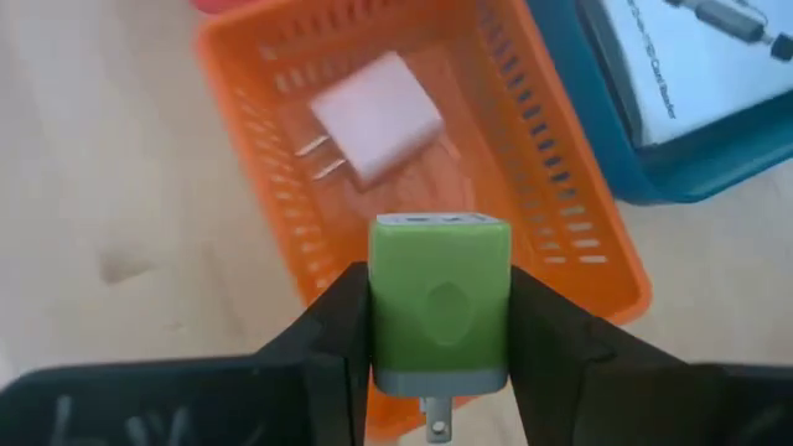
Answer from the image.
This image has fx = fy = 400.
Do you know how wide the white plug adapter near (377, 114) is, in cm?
~4.3 centimeters.

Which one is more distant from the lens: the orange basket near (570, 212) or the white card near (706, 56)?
The white card.

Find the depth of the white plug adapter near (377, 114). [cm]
~16.7 centimeters.

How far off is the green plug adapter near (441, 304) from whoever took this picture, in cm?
~9.0 centimeters.

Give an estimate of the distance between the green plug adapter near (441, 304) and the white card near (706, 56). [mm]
~208 millimeters.

